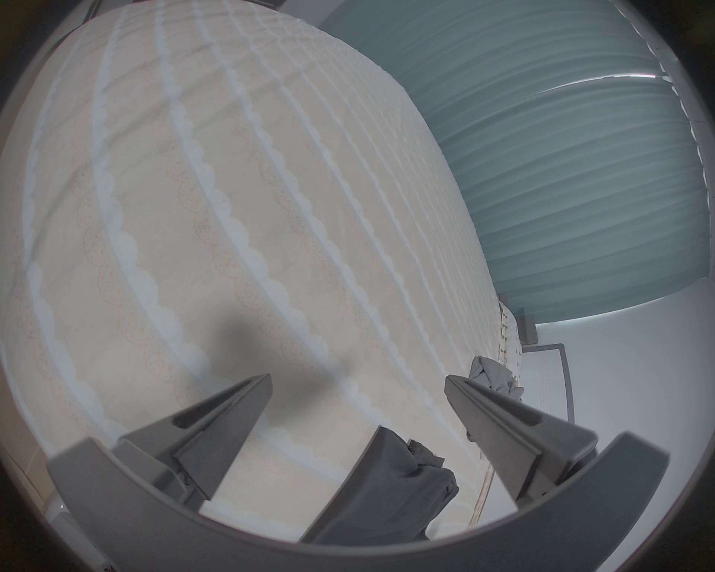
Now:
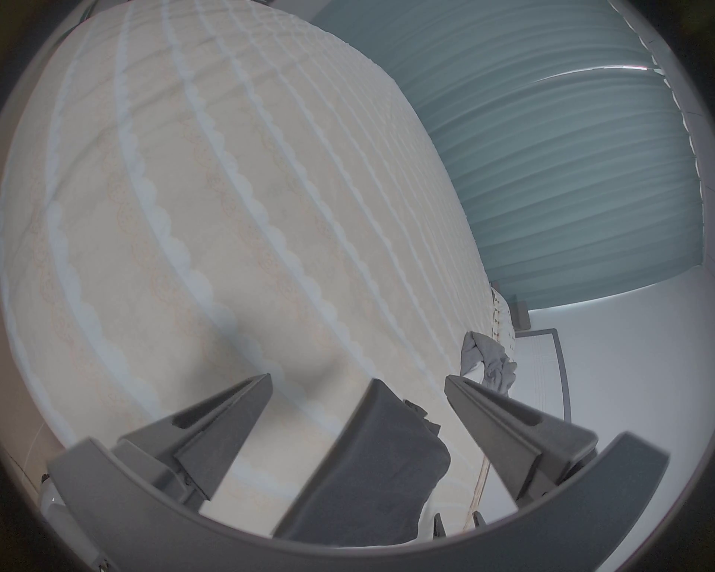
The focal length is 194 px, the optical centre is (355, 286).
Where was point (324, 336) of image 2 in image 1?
[331, 394]
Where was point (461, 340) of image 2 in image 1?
[469, 366]
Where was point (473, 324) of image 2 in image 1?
[481, 347]
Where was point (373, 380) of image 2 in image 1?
[379, 428]
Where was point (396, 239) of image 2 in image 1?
[408, 272]
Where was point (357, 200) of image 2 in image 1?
[367, 234]
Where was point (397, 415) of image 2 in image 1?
[402, 457]
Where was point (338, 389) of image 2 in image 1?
[344, 443]
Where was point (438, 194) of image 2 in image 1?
[449, 211]
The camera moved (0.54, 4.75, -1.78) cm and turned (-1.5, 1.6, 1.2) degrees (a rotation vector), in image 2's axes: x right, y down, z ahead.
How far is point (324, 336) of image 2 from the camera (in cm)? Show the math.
In image 1: (331, 394)
Lens distortion: too large to triangulate
Depth by eye: about 18.3 cm
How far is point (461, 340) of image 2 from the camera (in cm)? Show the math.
In image 1: (469, 366)
Lens distortion: too large to triangulate
Depth by eye: about 48.9 cm
